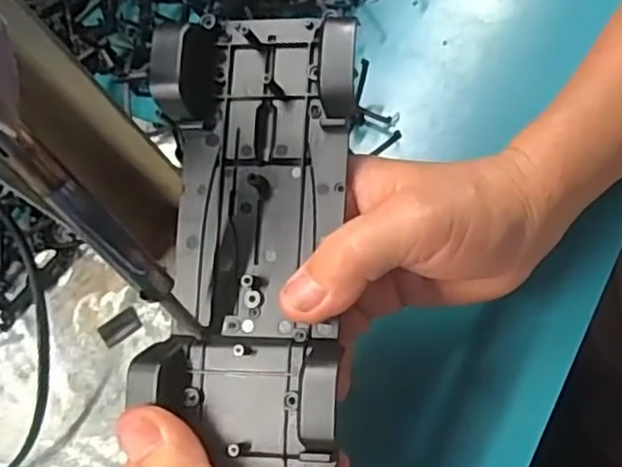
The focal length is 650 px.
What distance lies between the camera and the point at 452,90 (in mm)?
378

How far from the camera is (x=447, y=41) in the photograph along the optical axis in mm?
388

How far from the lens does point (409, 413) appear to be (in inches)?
11.97

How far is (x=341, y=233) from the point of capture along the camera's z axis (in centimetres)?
23.9

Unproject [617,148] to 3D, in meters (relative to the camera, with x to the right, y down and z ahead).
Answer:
(0.136, -0.039, 0.273)

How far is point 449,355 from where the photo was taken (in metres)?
0.309

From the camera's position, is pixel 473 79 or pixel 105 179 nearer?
pixel 105 179

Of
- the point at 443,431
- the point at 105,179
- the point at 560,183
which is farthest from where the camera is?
the point at 105,179

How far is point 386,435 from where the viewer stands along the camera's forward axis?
11.85 inches

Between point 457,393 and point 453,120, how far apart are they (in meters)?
0.161

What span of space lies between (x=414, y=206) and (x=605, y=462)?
1.310ft

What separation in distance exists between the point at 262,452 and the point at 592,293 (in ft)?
0.569

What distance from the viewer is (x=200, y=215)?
0.901 feet

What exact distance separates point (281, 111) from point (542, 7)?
214 millimetres

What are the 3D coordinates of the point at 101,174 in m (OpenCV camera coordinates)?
(-0.093, -0.026, 0.328)

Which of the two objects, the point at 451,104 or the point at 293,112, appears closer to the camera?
the point at 293,112

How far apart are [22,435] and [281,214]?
0.191 m

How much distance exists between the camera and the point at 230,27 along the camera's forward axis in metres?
0.286

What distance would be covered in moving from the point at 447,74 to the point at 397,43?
0.039 meters

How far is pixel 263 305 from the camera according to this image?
0.259 meters

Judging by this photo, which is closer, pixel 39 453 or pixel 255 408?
pixel 255 408

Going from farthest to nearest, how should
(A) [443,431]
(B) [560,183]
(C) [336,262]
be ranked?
(A) [443,431], (B) [560,183], (C) [336,262]

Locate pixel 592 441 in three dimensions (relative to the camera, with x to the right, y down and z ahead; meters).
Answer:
(0.238, 0.177, 0.514)
